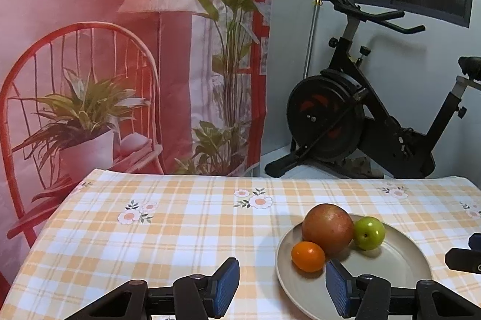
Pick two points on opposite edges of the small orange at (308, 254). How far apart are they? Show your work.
True span ≈ 3.7 cm
Edge pixels: (306, 272), (310, 241)
Span in pixels = √((310 - 306)² + (272 - 241)²) = 31 px
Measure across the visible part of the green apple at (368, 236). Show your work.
True span ≈ 4.7 cm
Edge pixels: (368, 251), (370, 216)
Span in pixels = √((370 - 368)² + (251 - 216)²) = 35 px
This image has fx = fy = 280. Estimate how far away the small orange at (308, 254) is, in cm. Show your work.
Distance = focal length × true span / span in pixels = 280 × 3.7 / 31 = 33.4 cm
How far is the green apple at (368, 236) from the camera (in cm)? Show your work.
Distance = focal length × true span / span in pixels = 280 × 4.7 / 35 = 37.6 cm
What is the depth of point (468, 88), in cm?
107.7
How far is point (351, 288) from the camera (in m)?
0.106
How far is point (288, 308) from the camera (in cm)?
28.8
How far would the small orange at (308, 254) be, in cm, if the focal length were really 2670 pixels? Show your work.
Distance = focal length × true span / span in pixels = 2670 × 3.7 / 31 = 318.7 cm
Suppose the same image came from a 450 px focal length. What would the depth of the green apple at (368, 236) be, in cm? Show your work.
Distance = focal length × true span / span in pixels = 450 × 4.7 / 35 = 60.4 cm
